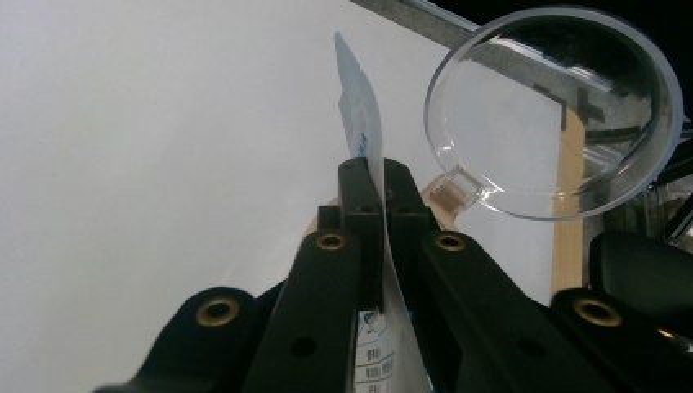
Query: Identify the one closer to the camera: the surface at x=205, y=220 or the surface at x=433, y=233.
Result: the surface at x=433, y=233
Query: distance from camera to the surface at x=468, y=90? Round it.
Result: around 34 centimeters
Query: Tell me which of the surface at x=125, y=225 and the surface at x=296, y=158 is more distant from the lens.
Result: the surface at x=296, y=158
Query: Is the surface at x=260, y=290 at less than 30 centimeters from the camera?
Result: yes
